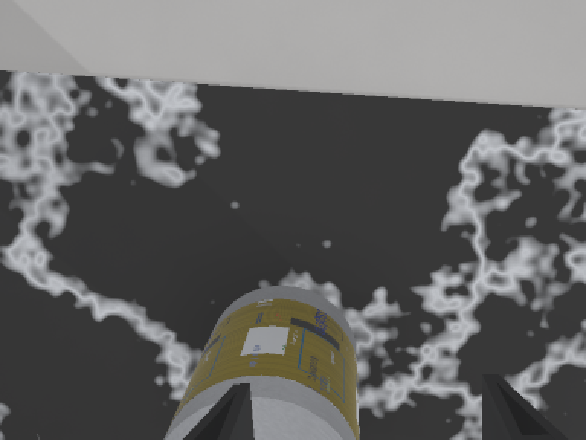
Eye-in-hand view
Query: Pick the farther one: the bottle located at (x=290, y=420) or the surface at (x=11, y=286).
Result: The surface at (x=11, y=286).
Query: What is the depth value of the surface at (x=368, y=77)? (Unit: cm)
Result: About 26.9 cm.
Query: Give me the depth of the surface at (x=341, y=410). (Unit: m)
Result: About 0.222 m.
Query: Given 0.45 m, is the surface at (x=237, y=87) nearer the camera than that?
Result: Yep.
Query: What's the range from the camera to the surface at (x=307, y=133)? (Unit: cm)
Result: About 27.6 cm.
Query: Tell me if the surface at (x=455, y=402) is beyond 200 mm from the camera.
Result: Yep.
